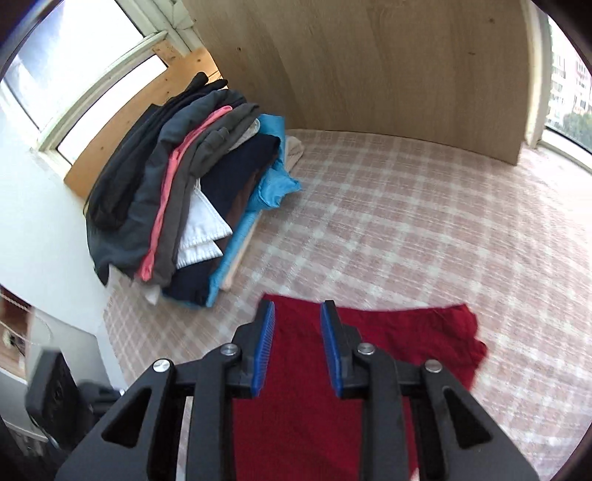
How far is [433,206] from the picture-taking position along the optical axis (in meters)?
0.23

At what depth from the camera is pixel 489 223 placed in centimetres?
18.6

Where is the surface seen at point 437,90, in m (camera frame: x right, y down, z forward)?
(0.182, -0.202, 0.198)

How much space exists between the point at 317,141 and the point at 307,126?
0.06 metres

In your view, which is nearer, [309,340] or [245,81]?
[309,340]

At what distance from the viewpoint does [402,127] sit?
28.4 centimetres

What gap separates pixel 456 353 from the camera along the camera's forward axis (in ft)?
0.48

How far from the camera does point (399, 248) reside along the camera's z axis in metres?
0.22

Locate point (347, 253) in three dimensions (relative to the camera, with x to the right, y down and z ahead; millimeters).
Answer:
(55, 6, 241)

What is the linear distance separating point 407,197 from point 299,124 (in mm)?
255

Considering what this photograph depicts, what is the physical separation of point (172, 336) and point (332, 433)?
247 millimetres

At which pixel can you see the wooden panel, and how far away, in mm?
[370, 67], 221 mm

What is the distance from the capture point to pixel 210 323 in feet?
0.86

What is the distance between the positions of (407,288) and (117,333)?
511mm

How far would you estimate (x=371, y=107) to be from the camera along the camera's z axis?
0.28m

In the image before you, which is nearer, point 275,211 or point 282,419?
point 282,419

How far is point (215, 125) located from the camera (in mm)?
196

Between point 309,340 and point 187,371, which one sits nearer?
point 187,371
